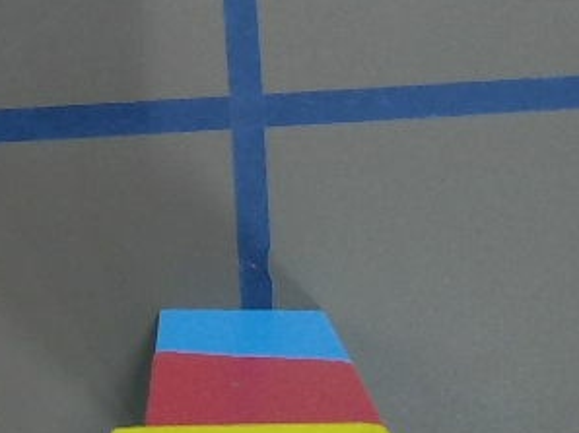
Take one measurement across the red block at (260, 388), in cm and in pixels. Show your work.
Real size ~ 4.9 cm
Opposite edges: (150, 388), (364, 388)
Size in the image = 364 - 150 = 214 px
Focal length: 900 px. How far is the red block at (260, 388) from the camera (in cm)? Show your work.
Depth = focal length * real size / size in the image = 900 * 4.9 / 214 = 20.6 cm
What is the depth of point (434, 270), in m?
0.275
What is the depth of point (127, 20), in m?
0.268
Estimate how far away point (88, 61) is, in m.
0.269
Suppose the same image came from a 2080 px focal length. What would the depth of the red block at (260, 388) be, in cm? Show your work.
Depth = focal length * real size / size in the image = 2080 * 4.9 / 214 = 47.6 cm
